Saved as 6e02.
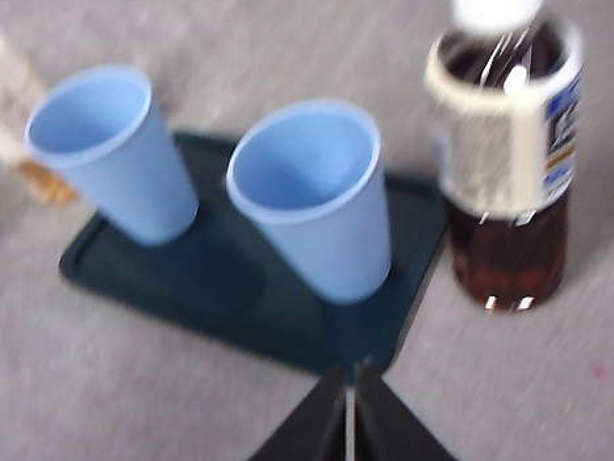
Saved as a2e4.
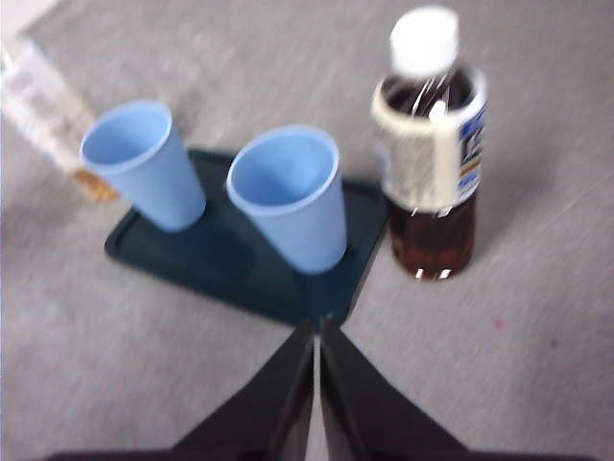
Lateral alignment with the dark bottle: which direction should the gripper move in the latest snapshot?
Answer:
right
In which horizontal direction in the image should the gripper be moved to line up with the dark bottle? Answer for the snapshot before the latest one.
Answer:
right
